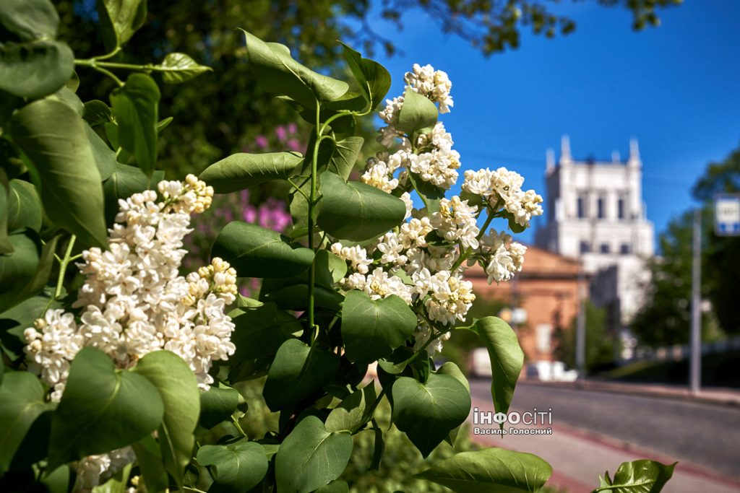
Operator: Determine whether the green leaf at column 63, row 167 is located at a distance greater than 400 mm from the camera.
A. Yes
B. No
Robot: A. Yes
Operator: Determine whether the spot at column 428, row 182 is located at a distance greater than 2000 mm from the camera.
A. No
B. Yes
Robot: A. No
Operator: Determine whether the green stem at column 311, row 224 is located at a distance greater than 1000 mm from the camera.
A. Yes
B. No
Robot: B. No
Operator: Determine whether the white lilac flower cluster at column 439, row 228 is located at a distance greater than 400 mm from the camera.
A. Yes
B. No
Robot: A. Yes
